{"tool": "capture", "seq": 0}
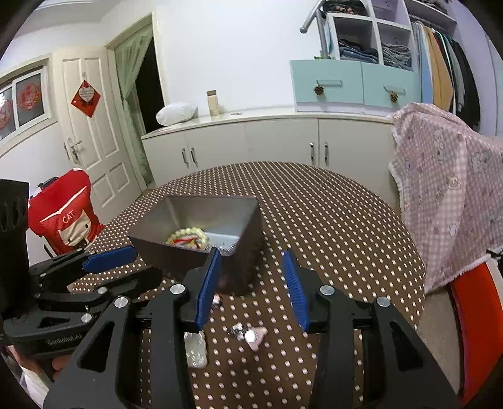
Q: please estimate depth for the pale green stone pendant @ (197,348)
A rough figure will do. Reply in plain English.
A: Close to 5 inches.
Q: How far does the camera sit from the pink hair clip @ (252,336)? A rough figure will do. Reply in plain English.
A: About 6 inches from the camera.
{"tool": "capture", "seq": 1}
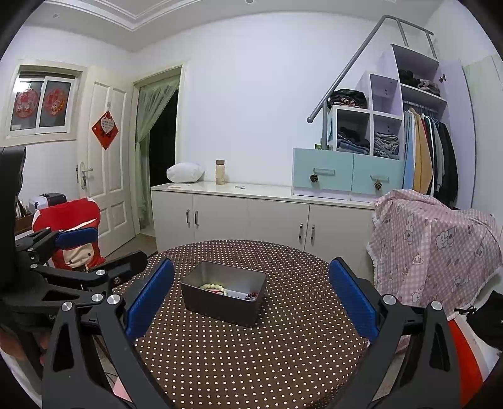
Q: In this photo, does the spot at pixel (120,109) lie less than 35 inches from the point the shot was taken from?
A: no
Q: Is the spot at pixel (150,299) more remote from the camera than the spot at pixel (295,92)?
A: no
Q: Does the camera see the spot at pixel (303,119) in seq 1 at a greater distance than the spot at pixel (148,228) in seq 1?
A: no
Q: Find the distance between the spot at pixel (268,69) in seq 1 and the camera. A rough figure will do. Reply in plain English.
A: Approximately 54 inches.
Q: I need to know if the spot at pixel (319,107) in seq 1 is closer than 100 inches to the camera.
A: yes
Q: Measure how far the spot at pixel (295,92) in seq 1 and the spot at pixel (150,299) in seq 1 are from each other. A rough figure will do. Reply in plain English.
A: Somewhere around 65 inches.
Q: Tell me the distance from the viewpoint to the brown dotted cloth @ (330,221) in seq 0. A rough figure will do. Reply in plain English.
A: 11 inches, roughly.
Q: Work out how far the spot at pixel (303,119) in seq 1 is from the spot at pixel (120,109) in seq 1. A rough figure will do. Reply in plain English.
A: Best guess: 78 inches.
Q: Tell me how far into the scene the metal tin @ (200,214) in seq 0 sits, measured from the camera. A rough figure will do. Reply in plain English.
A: It's 11 inches away.
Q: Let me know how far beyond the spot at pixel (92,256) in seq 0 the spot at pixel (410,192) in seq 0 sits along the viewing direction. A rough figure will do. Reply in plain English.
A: Estimated 23 inches.
